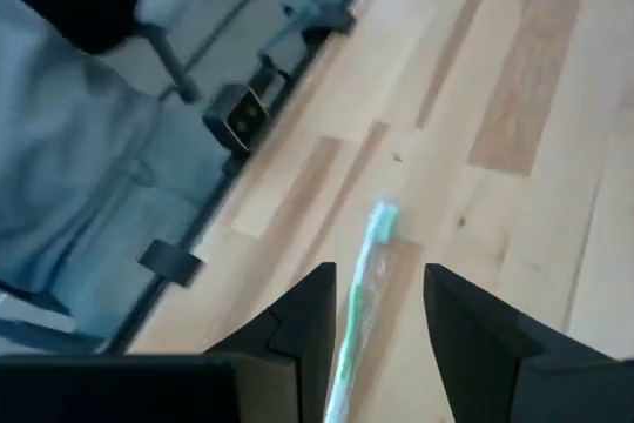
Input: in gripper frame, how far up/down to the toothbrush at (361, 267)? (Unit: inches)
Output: down: 2.9 inches
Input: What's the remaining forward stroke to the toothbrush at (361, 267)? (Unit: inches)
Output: 5.5 inches
